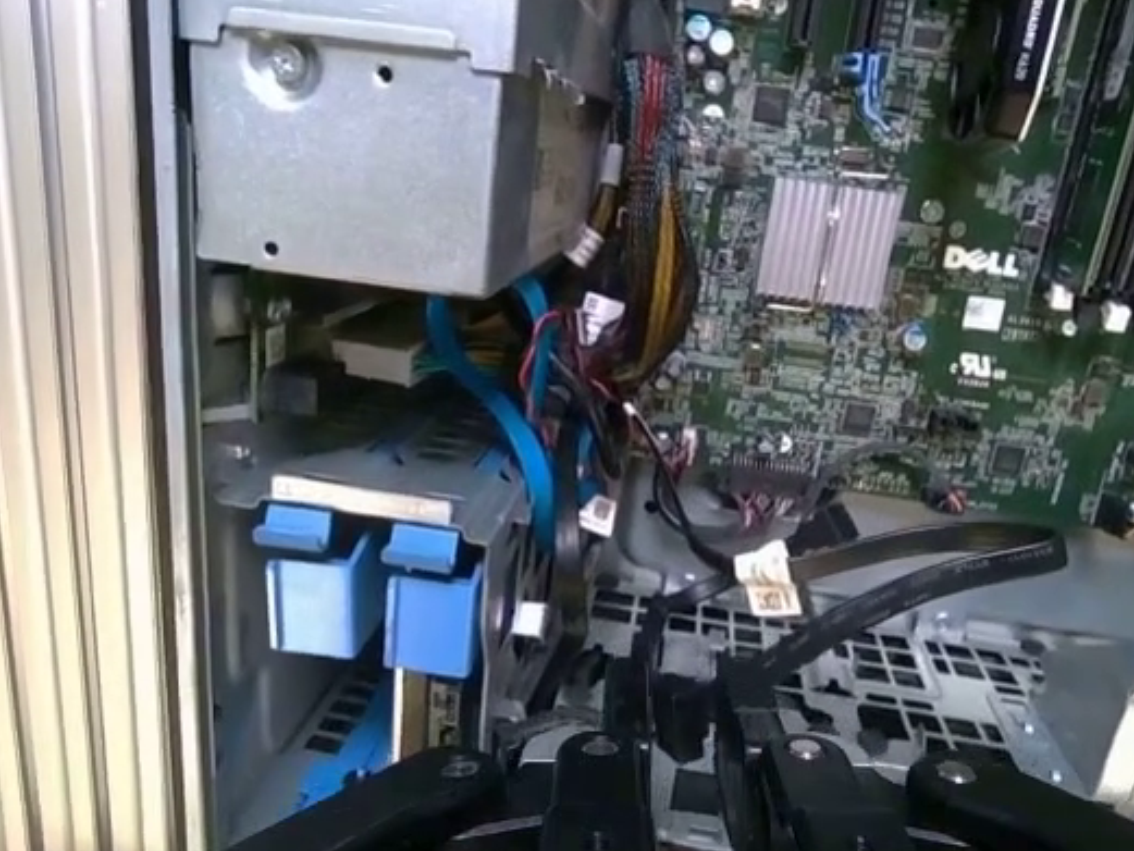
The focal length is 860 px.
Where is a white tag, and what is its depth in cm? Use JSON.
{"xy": [760, 569], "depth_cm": 21.5}
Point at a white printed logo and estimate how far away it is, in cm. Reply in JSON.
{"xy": [993, 264], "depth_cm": 29.9}
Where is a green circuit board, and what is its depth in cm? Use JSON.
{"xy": [1080, 412], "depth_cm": 31.2}
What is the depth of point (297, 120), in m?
0.168
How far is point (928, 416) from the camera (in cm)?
31.8
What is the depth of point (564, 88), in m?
0.202
